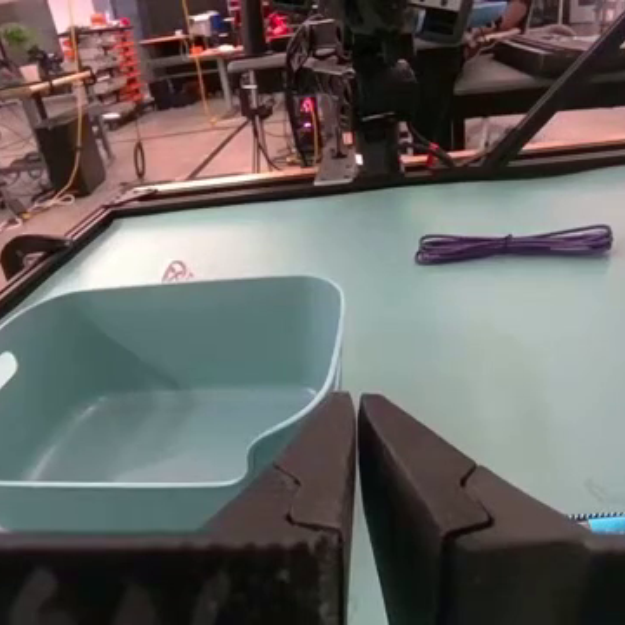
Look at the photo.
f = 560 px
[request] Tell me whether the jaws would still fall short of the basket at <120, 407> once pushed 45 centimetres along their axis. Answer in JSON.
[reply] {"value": false}
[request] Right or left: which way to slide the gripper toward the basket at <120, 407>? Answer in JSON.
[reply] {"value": "left"}
